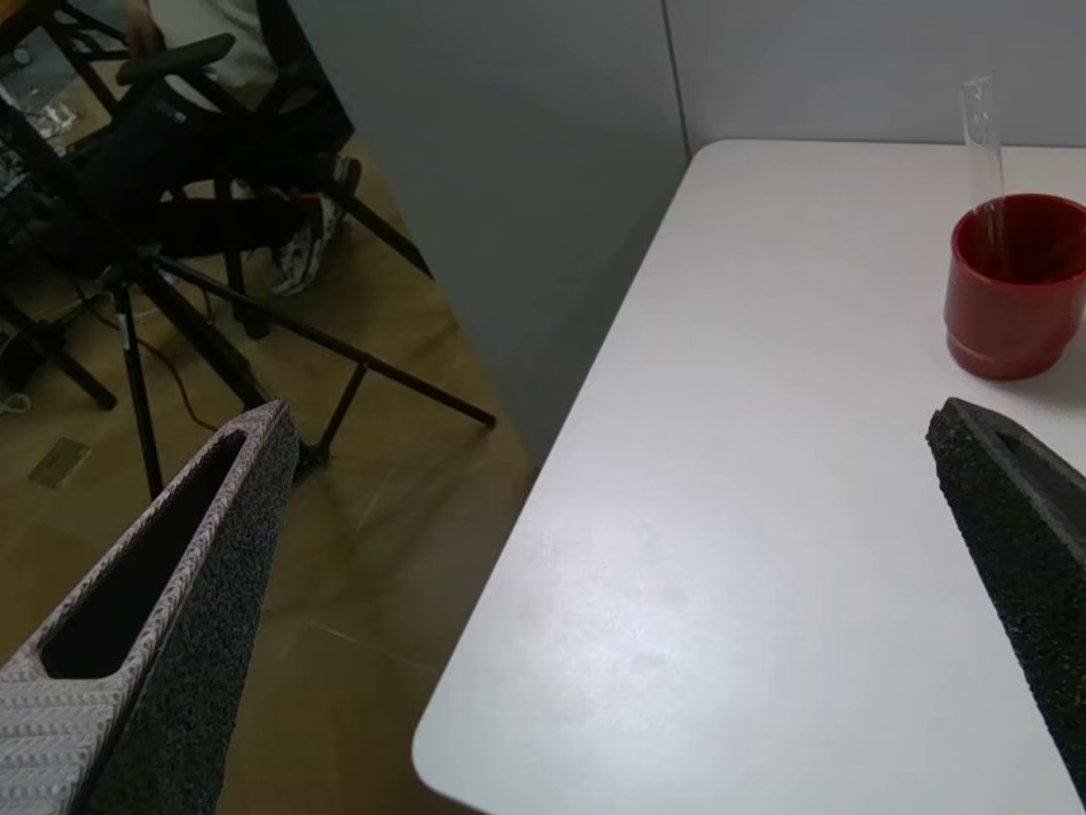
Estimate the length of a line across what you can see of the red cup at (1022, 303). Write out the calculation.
Physical size ≈ 11.3 cm
Endpoints: (1015, 379), (1034, 194)
Size in pixels = √((1034 − 1015)² + (379 − 194)²) = 186 px
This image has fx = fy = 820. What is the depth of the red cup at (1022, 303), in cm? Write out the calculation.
Depth = focal length × physical size ÷ size in pixels = 820 × 11.3 ÷ 186 = 49.8 cm
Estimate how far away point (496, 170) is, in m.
0.919
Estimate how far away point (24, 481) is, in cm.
208.7
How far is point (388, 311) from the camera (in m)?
2.022
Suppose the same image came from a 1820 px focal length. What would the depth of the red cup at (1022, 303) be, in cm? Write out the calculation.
Depth = focal length × physical size ÷ size in pixels = 1820 × 11.3 ÷ 186 = 110.6 cm
